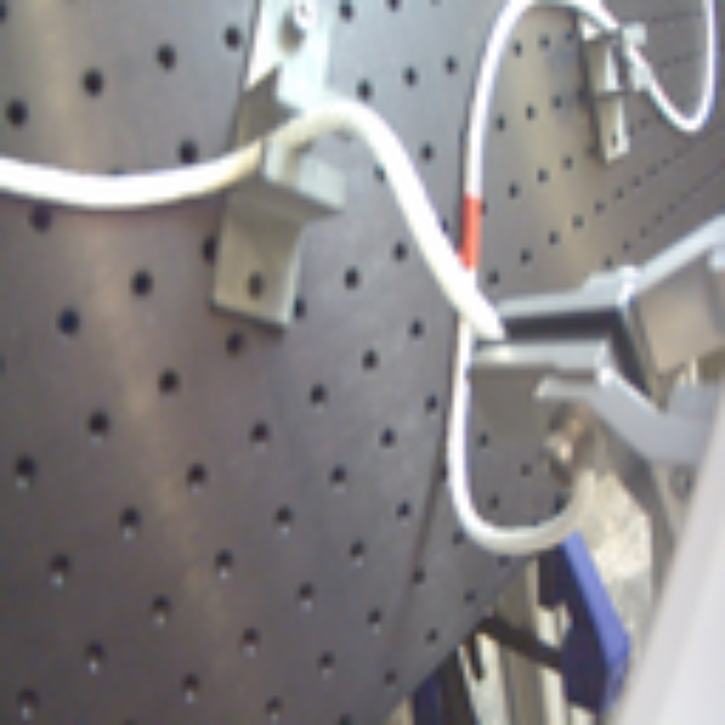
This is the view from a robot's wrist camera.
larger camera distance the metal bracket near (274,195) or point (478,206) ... point (478,206)
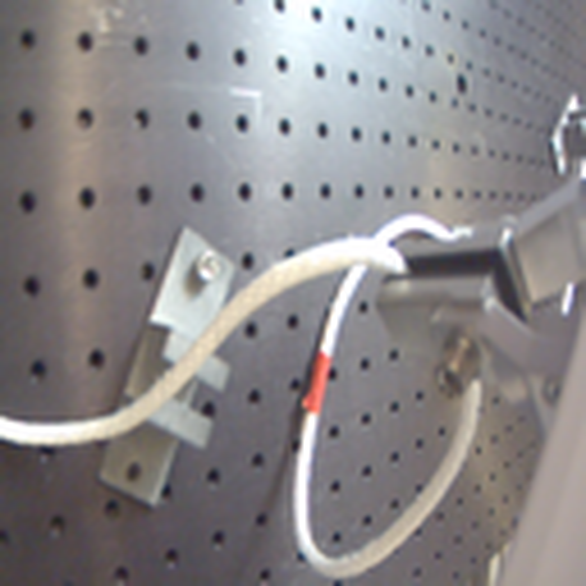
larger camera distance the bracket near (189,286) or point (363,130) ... point (363,130)
